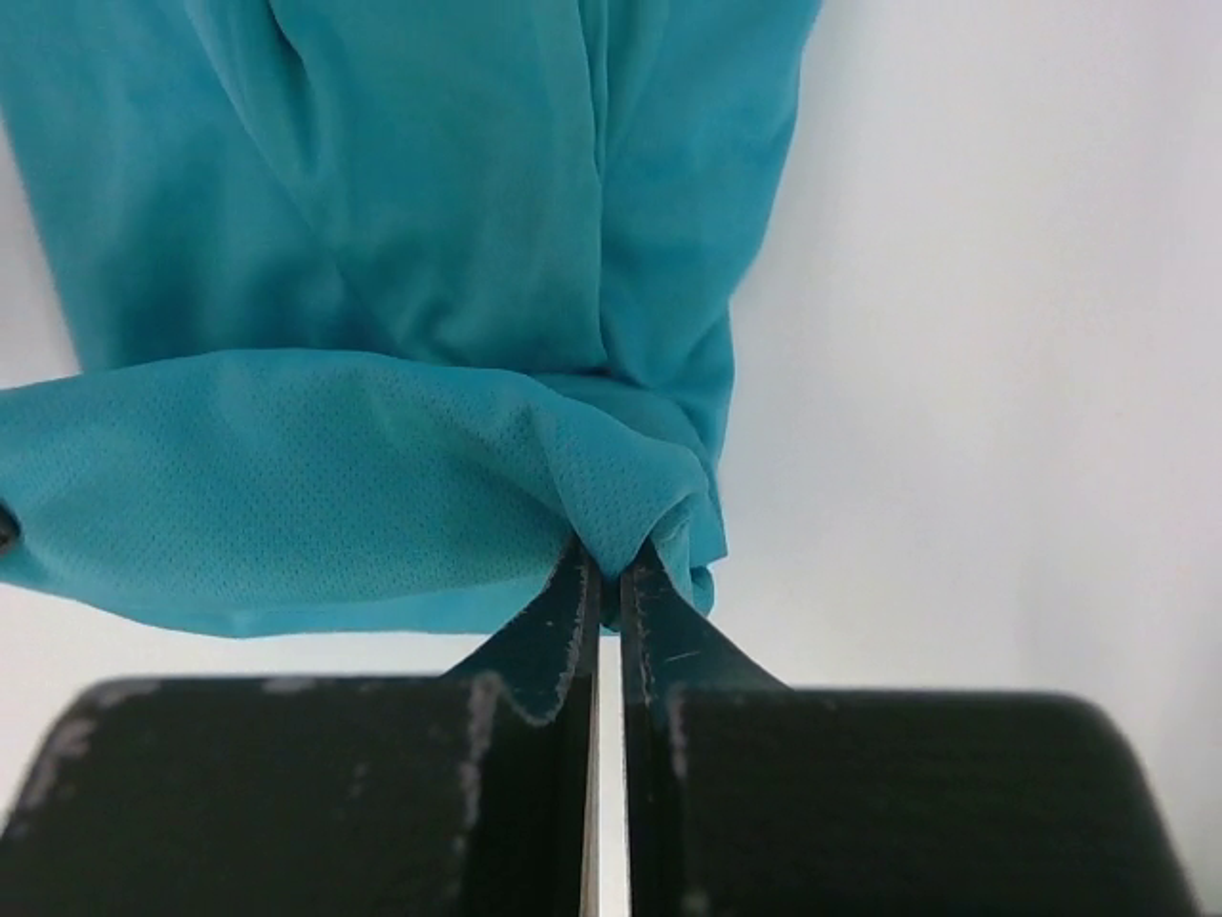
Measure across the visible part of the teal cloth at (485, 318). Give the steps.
Actual span: about 20.4 cm
Opposite edges: (67, 318), (728, 318)
Span in pixels = 728 - 67 = 661 px
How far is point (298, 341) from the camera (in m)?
0.22
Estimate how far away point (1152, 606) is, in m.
0.26
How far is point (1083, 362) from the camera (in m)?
0.23
